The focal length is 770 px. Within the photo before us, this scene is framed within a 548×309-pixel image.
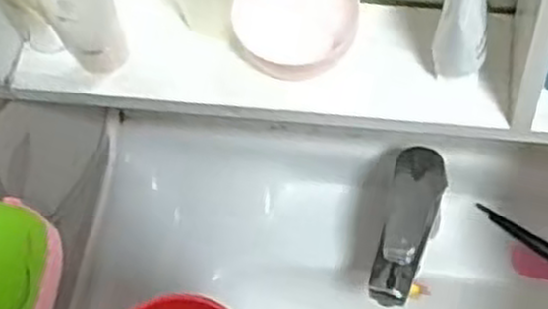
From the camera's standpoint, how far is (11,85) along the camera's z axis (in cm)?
58.0

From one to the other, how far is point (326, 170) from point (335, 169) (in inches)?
0.40

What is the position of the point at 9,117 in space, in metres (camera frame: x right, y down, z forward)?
(-0.196, -0.027, 0.619)

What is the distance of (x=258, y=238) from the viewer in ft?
2.653

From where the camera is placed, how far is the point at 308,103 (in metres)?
0.534

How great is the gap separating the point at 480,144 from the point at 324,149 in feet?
0.524

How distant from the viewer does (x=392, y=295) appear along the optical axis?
649 mm

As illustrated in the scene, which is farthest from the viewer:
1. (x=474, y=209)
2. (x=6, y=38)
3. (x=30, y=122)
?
(x=474, y=209)

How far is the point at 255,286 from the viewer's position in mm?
810

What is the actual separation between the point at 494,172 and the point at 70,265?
16.41 inches

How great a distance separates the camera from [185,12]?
1.888 ft

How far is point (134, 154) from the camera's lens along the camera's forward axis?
78.8cm

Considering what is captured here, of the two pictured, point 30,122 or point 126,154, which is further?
point 126,154

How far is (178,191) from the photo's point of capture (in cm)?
79.6

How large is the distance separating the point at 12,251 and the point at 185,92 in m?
0.152

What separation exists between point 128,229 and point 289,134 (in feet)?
0.600

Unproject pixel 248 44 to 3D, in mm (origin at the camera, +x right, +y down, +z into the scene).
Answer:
(-16, -73, 530)

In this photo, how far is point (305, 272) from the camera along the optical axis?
81.2 centimetres

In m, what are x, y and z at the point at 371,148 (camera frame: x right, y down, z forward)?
(0.101, -0.007, 0.794)

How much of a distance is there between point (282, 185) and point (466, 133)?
0.310 m

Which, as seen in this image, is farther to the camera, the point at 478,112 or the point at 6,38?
the point at 6,38

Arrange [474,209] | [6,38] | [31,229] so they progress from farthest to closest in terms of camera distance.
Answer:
[474,209] > [6,38] > [31,229]

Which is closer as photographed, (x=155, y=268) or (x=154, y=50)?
(x=154, y=50)
